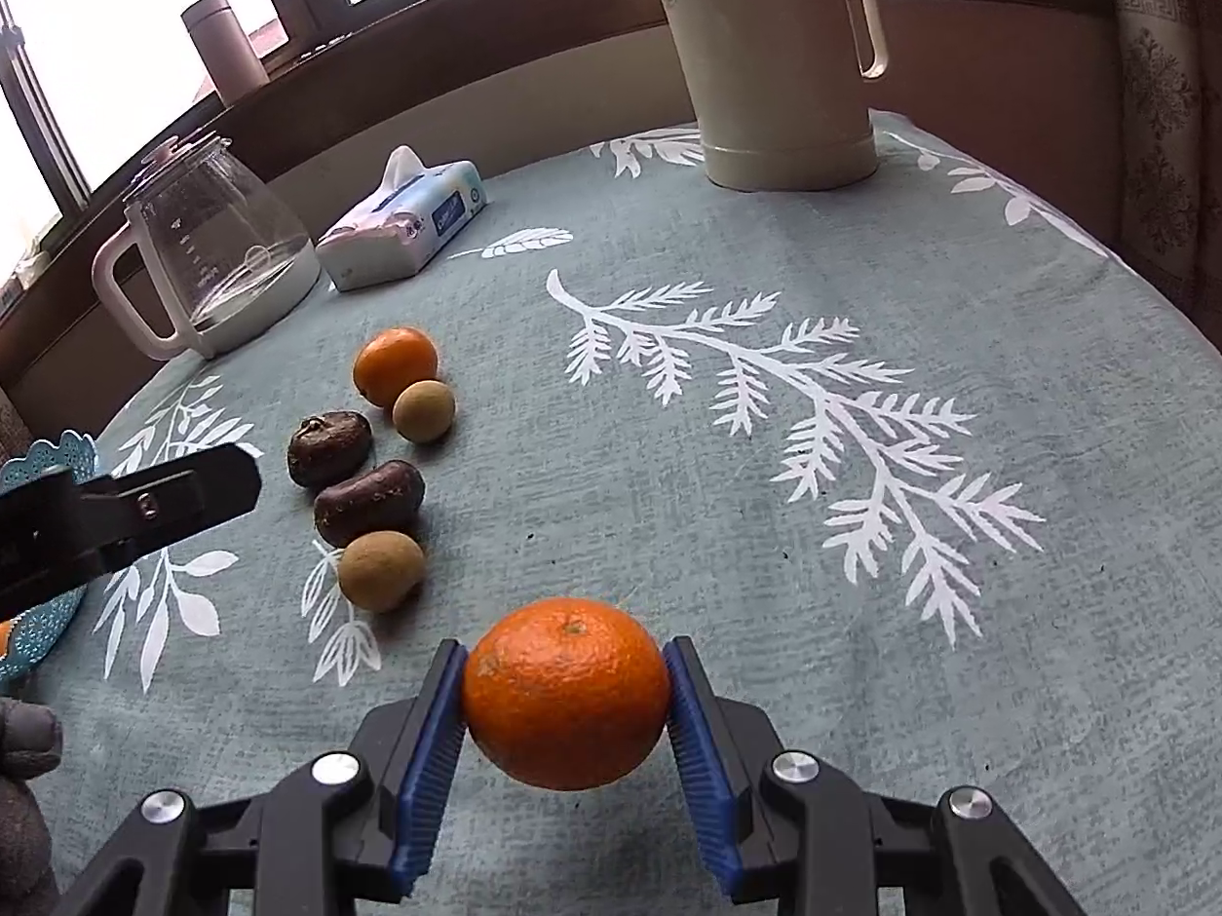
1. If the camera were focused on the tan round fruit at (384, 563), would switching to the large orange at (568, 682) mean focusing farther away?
no
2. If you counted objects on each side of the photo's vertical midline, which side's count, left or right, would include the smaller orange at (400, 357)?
left
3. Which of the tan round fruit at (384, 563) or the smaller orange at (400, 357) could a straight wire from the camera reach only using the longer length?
the smaller orange
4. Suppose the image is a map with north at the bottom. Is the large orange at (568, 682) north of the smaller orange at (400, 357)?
yes
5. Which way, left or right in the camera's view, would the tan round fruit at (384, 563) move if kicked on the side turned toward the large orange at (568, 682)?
left
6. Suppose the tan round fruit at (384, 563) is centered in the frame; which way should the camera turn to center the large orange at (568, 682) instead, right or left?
right
